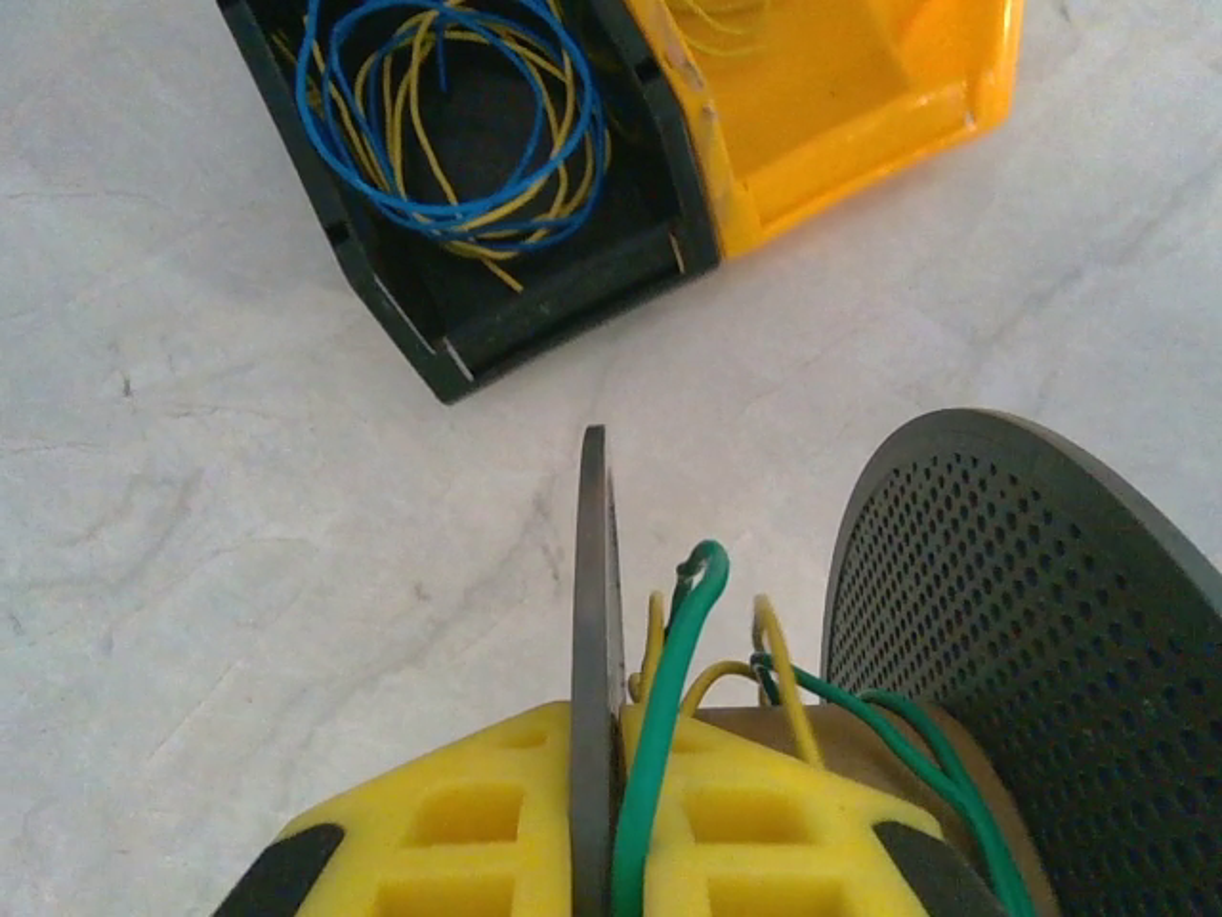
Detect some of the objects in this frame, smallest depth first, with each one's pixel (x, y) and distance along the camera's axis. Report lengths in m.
- black plastic bin: [650, 232], 0.271 m
- blue wire: [442, 224], 0.278 m
- yellow plastic bin: [793, 109], 0.311 m

